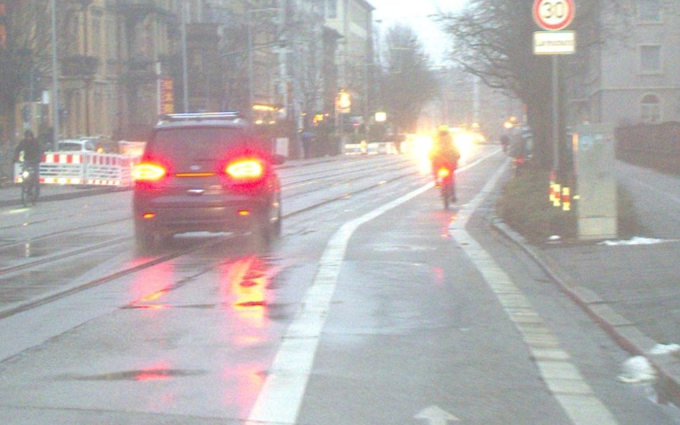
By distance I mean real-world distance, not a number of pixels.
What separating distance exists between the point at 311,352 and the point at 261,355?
36 cm

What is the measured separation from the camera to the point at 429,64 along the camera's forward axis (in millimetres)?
33750

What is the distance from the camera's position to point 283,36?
33725mm

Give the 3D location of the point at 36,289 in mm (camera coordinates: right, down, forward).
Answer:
(-9220, 2323, 68706)

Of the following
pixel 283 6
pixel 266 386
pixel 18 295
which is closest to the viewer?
pixel 266 386

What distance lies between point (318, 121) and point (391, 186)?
1.47 metres

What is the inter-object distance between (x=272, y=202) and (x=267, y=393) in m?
16.2

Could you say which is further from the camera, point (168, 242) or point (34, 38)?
point (34, 38)

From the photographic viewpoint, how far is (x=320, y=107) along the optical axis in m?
33.9

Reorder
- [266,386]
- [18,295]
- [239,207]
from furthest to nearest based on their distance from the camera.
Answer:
1. [18,295]
2. [239,207]
3. [266,386]

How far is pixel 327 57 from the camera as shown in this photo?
111 ft

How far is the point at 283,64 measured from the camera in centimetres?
3376

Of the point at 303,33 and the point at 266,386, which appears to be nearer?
the point at 266,386

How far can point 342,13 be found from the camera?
3370cm

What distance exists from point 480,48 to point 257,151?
214 inches

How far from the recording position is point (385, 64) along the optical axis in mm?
33816

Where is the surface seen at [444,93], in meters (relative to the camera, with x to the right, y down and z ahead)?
(1.55, -1.75, 33.78)

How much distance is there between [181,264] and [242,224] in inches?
39.0

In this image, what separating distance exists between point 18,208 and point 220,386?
55994 mm

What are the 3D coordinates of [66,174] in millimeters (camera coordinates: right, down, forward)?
(-8303, -1129, 68657)

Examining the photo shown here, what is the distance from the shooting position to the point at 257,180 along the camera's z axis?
29.8 meters

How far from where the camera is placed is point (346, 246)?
2896 centimetres

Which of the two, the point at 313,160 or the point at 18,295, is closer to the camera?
the point at 313,160
